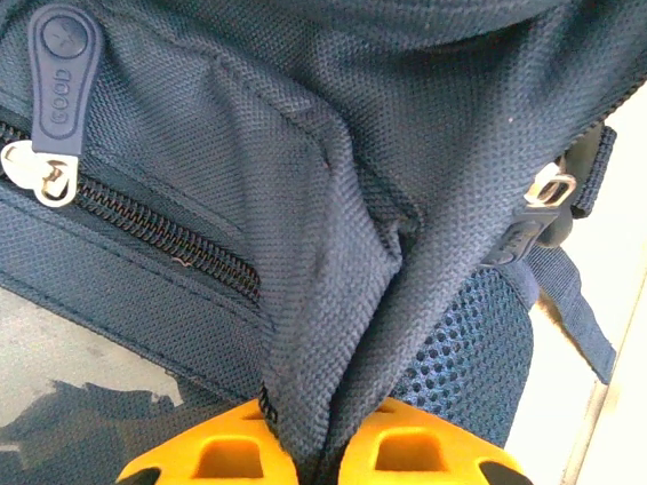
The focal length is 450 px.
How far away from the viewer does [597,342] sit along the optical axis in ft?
0.858

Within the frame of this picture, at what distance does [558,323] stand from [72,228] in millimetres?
253

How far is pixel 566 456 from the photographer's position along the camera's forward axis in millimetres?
246

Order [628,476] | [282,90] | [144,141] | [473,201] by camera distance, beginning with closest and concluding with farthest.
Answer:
[473,201] < [282,90] < [144,141] < [628,476]

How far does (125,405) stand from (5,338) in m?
0.038

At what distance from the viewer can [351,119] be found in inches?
3.30

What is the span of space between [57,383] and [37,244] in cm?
4.1

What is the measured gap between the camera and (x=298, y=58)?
0.289ft

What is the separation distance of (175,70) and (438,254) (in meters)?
0.075

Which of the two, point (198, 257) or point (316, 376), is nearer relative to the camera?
point (316, 376)

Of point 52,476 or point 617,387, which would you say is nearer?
point 52,476

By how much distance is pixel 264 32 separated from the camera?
91mm

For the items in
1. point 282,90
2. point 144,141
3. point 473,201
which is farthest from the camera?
point 144,141

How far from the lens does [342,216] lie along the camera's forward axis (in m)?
0.072

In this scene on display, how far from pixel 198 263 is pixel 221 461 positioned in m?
0.062

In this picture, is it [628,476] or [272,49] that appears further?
[628,476]

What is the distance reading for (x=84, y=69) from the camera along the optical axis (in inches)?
4.13

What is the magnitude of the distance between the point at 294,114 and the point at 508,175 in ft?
0.135

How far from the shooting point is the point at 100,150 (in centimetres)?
11.5

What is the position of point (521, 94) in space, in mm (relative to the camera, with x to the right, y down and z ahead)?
(29, -21, 65)

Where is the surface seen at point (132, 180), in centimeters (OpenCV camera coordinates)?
(-5.2, -1.7, 11.8)

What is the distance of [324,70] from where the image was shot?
85mm

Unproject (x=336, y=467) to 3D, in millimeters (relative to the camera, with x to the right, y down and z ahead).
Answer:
(2, 34, 67)
